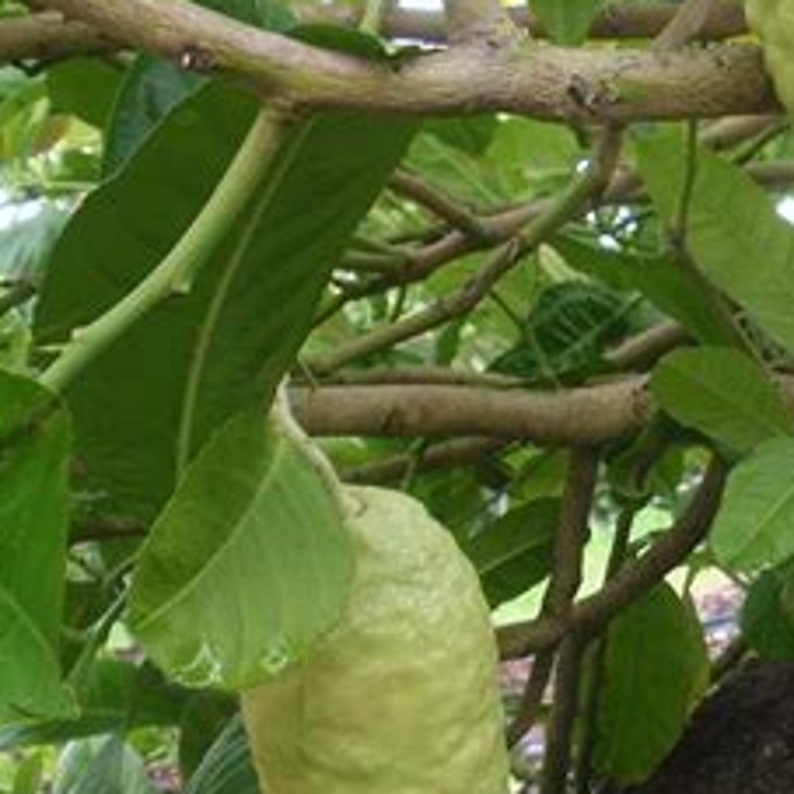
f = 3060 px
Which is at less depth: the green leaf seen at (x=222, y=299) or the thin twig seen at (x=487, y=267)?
green leaf
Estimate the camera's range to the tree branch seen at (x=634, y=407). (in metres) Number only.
1.082
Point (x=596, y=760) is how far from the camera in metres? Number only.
1.154
